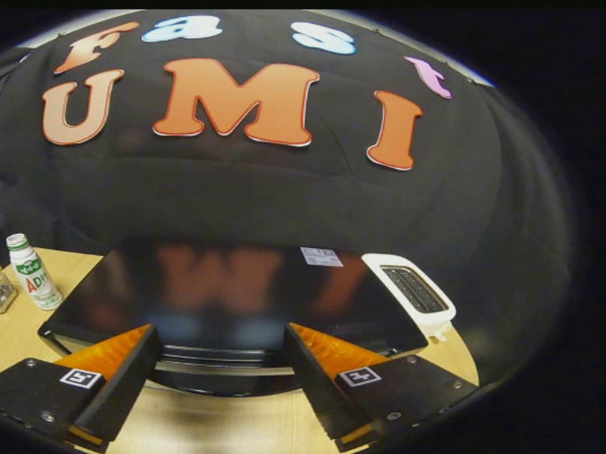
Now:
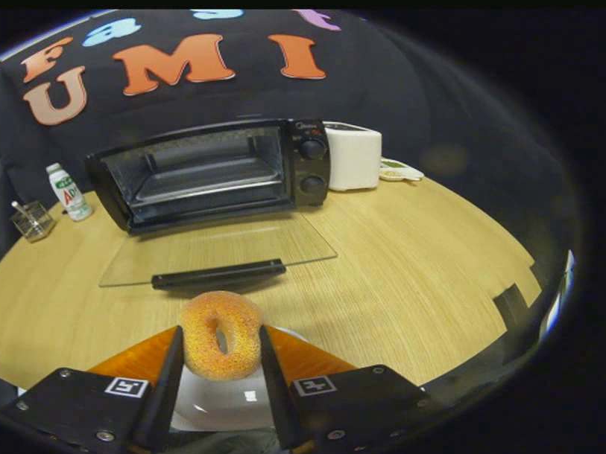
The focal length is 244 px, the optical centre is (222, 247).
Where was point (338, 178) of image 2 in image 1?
hidden
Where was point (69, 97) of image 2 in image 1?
[87, 112]
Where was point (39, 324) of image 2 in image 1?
out of view
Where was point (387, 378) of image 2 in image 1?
on the gripper
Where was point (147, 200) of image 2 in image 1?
hidden
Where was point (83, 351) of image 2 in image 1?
out of view
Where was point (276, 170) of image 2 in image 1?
hidden
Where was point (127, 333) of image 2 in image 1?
out of view
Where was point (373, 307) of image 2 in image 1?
out of view
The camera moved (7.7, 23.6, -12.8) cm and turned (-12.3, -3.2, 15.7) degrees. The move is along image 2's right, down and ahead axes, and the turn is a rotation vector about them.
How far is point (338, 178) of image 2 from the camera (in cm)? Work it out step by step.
Match in image 1: hidden, so can't triangulate
Depth ~ 40.4 cm
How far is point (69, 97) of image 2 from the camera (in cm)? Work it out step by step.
Match in image 1: (87, 112)
Lens distortion: too large to triangulate
Depth ~ 64.3 cm
